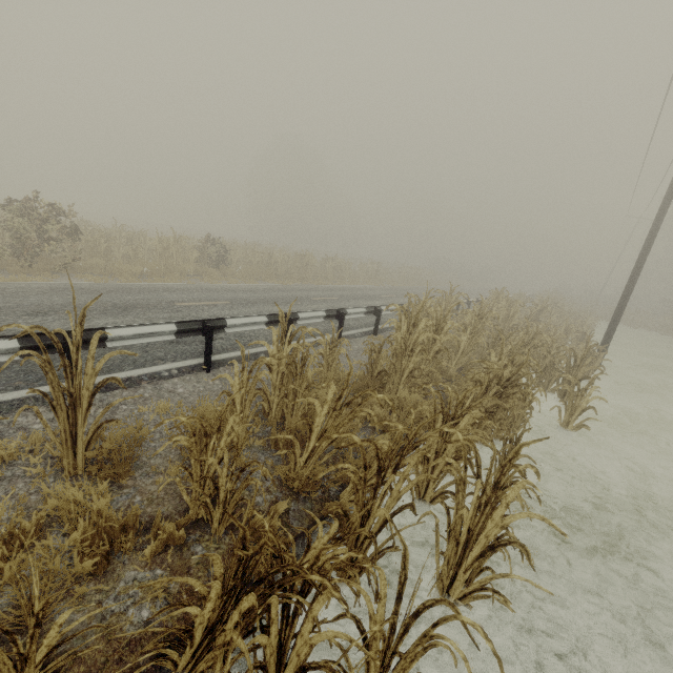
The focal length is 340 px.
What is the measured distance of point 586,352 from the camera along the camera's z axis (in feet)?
26.9

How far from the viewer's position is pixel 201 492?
2.92 m

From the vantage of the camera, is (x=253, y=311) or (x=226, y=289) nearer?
(x=253, y=311)

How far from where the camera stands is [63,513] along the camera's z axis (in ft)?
8.55

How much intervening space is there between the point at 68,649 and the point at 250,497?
165 centimetres

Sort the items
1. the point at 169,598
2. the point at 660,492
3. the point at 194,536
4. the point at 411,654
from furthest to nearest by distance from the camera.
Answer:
the point at 660,492, the point at 194,536, the point at 169,598, the point at 411,654

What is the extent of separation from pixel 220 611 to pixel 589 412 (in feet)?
34.6

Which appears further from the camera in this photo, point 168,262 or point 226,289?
point 168,262

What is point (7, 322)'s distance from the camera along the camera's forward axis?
20.3 feet

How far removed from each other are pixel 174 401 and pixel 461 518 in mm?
4185

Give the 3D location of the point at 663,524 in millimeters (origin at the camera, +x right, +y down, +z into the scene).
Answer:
(5018, 2885, 5172)

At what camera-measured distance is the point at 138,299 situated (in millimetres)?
9336

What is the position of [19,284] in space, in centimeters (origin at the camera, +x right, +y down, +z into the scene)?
(-854, -140, 906)

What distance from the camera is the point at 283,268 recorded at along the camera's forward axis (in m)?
21.5

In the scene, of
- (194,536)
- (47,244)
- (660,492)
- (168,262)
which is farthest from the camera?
(168,262)

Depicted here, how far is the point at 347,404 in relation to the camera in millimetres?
3438

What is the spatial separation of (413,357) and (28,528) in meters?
5.18

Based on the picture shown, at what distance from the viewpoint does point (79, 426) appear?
329 centimetres

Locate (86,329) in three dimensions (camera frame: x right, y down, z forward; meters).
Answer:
(-3.46, -0.09, 4.67)

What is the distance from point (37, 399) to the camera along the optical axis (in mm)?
4359
